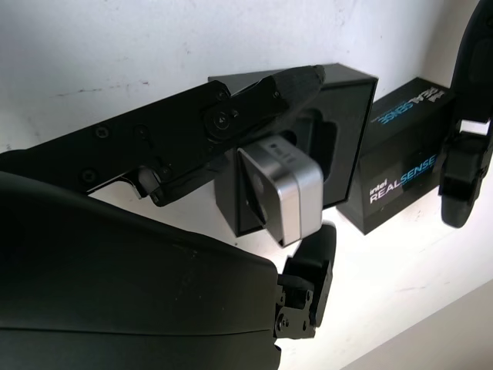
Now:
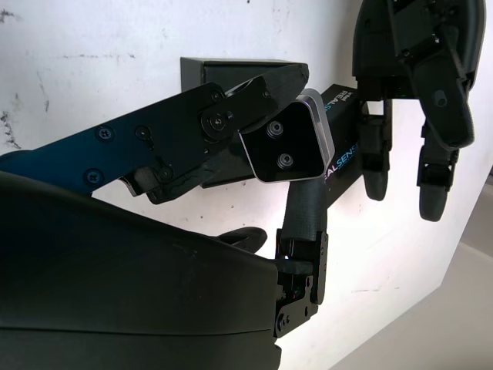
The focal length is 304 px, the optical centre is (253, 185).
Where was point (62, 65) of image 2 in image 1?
[58, 105]
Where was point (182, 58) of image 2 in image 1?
[210, 79]
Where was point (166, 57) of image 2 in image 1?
[190, 78]
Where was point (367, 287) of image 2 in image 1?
[414, 286]
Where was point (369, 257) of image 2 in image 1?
[420, 259]
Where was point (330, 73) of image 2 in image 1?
[404, 71]
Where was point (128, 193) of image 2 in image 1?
hidden
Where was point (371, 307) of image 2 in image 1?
[415, 302]
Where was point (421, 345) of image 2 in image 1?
[466, 339]
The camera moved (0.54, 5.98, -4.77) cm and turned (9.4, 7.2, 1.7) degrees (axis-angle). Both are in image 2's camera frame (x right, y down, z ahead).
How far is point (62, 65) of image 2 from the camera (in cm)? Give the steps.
Match in image 1: (58, 105)
Lens distortion: small
Without the rotation = (58, 105) rotated by (-9.4, -7.2, -1.7) degrees = (4, 158)
Disparity in y = 158 - 65 = 93 px
Pixels from centre = 158 - 185 = -27 px
Depth = (focal length × move down - pixels from centre × move ahead) / disparity = (304 × 5.98 - (-27) × (-4.77)) / 93 = (1817.92 - 128.79) / 93 = 1689.13 / 93 = 18.2 cm
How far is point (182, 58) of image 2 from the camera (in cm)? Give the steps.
Match in image 1: (210, 79)
Lens distortion: small
Without the rotation = (210, 79) rotated by (-9.4, -7.2, -1.7) degrees = (170, 132)
Disparity in y = 132 - 58 = 74 px
Pixels from centre = 132 - 185 = -53 px
Depth = (focal length × move down - pixels from centre × move ahead) / disparity = (304 × 5.98 - (-53) × (-4.77)) / 74 = (1817.92 - 252.81) / 74 = 1565.11 / 74 = 21.2 cm
